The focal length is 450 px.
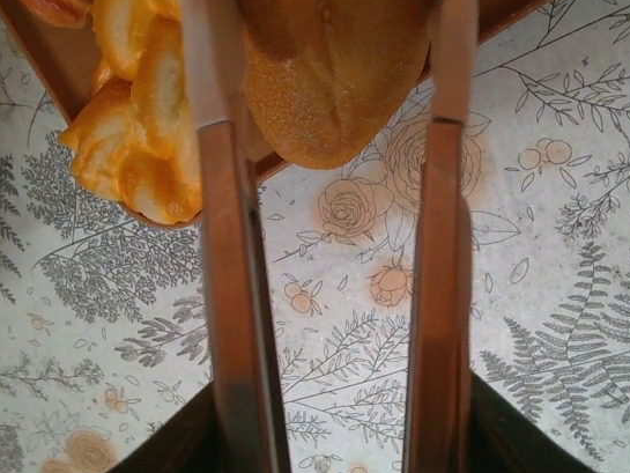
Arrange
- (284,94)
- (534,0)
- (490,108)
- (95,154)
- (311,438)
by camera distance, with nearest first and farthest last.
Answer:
(284,94)
(534,0)
(490,108)
(95,154)
(311,438)

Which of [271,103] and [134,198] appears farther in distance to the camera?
[134,198]

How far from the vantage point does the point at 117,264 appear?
0.25 metres

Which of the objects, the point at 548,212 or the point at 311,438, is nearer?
the point at 548,212

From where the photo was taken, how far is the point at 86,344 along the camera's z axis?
0.27 metres

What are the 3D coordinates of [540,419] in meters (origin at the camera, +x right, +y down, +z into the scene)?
(0.101, 0.082, 0.196)

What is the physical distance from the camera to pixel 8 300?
280mm

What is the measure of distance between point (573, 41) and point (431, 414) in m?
0.15

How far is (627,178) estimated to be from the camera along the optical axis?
16.3 cm

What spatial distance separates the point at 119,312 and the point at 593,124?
0.25 m

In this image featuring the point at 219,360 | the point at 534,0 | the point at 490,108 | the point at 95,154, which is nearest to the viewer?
the point at 219,360

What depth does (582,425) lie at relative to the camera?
0.19 meters

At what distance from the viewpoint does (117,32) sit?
17.8cm

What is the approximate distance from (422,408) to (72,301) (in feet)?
0.82

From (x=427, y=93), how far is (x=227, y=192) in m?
0.13

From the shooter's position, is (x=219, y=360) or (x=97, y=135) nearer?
(x=219, y=360)

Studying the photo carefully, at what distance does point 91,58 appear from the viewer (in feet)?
0.70

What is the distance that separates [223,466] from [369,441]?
6.80 inches

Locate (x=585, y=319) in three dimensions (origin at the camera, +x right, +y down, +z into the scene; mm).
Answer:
(112, 34, 180)

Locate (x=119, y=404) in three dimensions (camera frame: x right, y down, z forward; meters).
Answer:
(-0.118, 0.101, 0.274)

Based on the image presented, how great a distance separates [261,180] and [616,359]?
0.550 ft

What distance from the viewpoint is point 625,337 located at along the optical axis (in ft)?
0.58

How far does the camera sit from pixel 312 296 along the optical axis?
0.22 m
